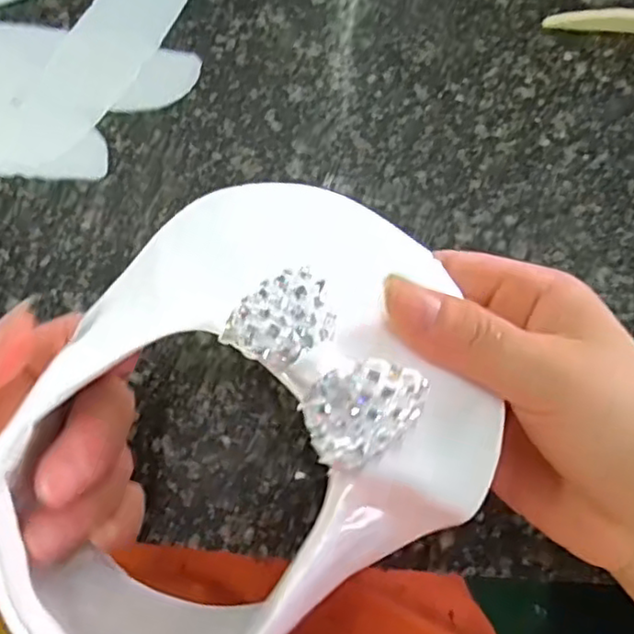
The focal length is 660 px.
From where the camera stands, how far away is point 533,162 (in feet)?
1.038

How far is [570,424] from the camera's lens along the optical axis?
7.55 inches

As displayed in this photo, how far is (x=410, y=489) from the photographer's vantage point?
188mm

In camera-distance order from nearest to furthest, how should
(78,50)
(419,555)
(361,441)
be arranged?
(361,441) → (419,555) → (78,50)

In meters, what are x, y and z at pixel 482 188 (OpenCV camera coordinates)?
(0.079, -0.061, 0.314)

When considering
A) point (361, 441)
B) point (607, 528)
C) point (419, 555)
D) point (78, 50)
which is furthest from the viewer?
point (78, 50)

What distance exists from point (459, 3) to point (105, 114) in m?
0.185

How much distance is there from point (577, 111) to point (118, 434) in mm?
260

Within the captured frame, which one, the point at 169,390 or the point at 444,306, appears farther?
the point at 169,390

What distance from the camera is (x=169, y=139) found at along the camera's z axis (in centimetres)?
31.7

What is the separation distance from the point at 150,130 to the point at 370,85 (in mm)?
109

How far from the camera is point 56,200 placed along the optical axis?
31.0 cm

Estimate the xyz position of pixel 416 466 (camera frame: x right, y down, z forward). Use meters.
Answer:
(0.029, 0.043, 0.188)

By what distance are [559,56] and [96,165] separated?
0.762 ft

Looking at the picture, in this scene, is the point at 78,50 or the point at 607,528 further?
the point at 78,50

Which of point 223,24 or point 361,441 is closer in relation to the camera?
point 361,441

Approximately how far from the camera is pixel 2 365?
196 mm

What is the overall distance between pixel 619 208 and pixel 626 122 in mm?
44

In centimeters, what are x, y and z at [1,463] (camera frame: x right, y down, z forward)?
(-8.4, 3.9, 17.6)

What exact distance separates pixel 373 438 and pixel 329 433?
0.040ft

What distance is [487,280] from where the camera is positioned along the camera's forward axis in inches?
8.66

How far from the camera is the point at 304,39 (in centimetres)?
32.7

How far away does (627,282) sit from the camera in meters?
0.305
